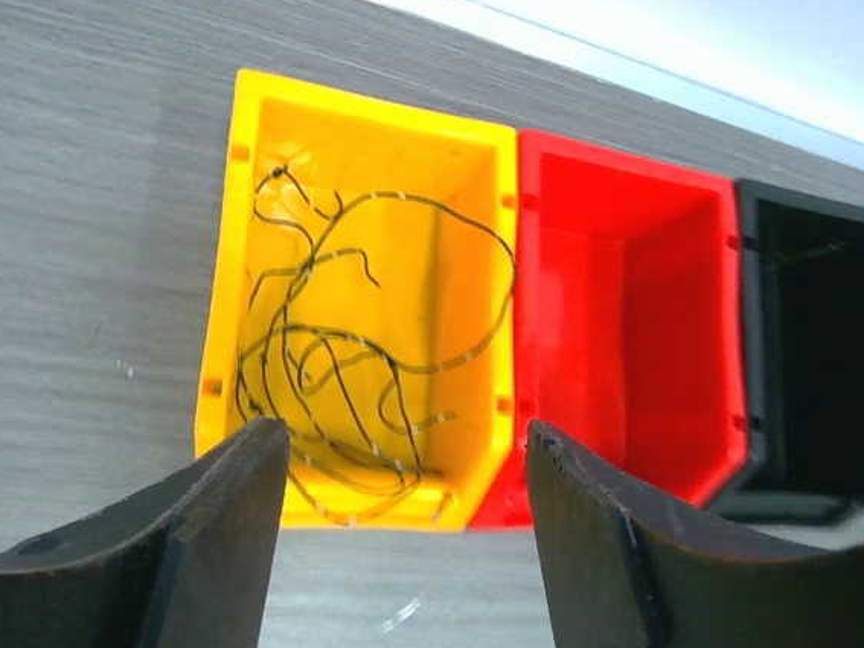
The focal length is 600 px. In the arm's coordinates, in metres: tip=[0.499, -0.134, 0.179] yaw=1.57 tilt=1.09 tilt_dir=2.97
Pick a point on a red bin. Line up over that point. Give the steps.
Red bin: at (625, 325)
Spot straight below the gripper: (318, 456)
Offset right in the picture ~ 0.181 m
Offset up in the picture ~ 0.077 m
Picture right, in the arm's axes = (cos(yaw), sin(yaw)) = (cos(1.57), sin(1.57)) = (0.001, 1.000)
Picture up, in the arm's axes = (-sin(yaw), cos(yaw)) = (-1.000, 0.001)
Move = offset right * picture right + offset up * picture up = 0.181 * (0.001, 1.000) + 0.077 * (-1.000, 0.001) = (-0.077, 0.181) m
Goal = tip + move = (0.499, -0.134) + (-0.077, 0.181) = (0.422, 0.047) m
Distance to move = sqrt((-0.077)**2 + 0.181**2) = 0.197 m
Lined up before the move (within 0.02 m)? 0.197 >= 0.02, so no
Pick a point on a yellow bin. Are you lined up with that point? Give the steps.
Yellow bin: at (364, 272)
Spot straight below the gripper: (318, 456)
Offset right in the picture ~ 0.023 m
Offset up in the picture ~ 0.094 m
Picture right, in the arm's axes = (cos(yaw), sin(yaw)) = (cos(1.57), sin(1.57)) = (0.001, 1.000)
Picture up, in the arm's axes = (-sin(yaw), cos(yaw)) = (-1.000, 0.001)
Move = offset right * picture right + offset up * picture up = 0.023 * (0.001, 1.000) + 0.094 * (-1.000, 0.001) = (-0.094, 0.023) m
Goal = tip + move = (0.499, -0.134) + (-0.094, 0.023) = (0.405, -0.111) m
Distance to move = sqrt((-0.094)**2 + 0.023**2) = 0.097 m
Lined up (within 0.02 m)? 0.097 >= 0.02, so no
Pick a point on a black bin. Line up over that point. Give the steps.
Black bin: at (822, 259)
Spot straight below the gripper: (318, 456)
Offset right in the picture ~ 0.293 m
Offset up in the picture ~ 0.115 m
Picture right, in the arm's axes = (cos(yaw), sin(yaw)) = (cos(1.57), sin(1.57)) = (0.001, 1.000)
Picture up, in the arm's axes = (-sin(yaw), cos(yaw)) = (-1.000, 0.001)
Move = offset right * picture right + offset up * picture up = 0.293 * (0.001, 1.000) + 0.115 * (-1.000, 0.001) = (-0.115, 0.293) m
Goal = tip + move = (0.499, -0.134) + (-0.115, 0.293) = (0.384, 0.159) m
Distance to move = sqrt((-0.115)**2 + 0.293**2) = 0.315 m
Lined up before the move (within 0.02 m)? 0.315 >= 0.02, so no
